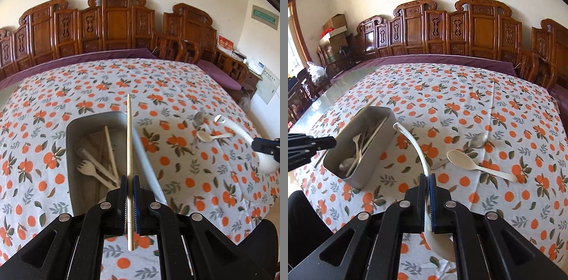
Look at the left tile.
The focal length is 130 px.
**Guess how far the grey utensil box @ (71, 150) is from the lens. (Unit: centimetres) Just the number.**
21.8

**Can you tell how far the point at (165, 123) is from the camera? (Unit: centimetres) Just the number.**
32.5

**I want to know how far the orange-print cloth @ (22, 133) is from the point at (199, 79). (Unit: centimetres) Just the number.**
70.9

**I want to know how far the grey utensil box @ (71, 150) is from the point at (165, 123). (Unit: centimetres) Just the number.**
22.1

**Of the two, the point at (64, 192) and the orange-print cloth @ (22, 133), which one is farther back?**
orange-print cloth @ (22, 133)

